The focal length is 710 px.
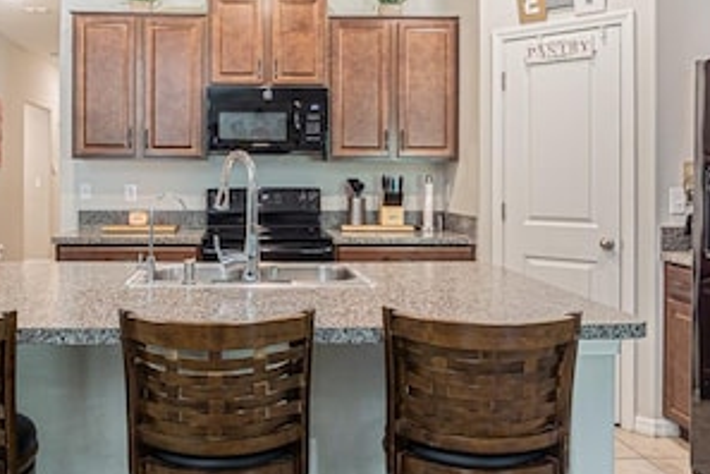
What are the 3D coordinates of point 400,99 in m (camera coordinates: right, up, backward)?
(0.27, 0.88, -4.56)

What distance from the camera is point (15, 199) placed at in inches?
295

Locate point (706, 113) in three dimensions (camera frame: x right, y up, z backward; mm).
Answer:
(1415, 510, -3064)

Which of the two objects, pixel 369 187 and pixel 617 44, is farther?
pixel 369 187

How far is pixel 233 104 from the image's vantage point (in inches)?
170

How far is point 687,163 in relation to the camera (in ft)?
12.2

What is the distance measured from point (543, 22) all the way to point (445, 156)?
1030mm

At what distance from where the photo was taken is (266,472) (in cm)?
161

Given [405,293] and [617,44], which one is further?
[617,44]

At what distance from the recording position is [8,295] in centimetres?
200

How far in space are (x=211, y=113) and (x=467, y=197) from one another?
1.67 m

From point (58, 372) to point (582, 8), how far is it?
3.20 metres

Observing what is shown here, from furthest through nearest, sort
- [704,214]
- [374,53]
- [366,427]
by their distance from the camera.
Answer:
1. [374,53]
2. [704,214]
3. [366,427]

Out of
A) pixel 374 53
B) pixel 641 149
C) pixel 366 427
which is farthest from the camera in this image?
pixel 374 53

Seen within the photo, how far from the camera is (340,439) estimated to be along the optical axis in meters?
2.17

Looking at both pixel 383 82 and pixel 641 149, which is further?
pixel 383 82

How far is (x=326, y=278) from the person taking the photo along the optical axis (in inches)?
111

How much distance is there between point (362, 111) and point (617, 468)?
7.91 ft

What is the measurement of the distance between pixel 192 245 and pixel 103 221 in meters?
0.90

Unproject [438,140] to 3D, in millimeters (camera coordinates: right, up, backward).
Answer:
(514, 624, -4602)

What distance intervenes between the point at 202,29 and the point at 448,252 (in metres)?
2.04

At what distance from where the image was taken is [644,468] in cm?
341

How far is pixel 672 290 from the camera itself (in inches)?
143
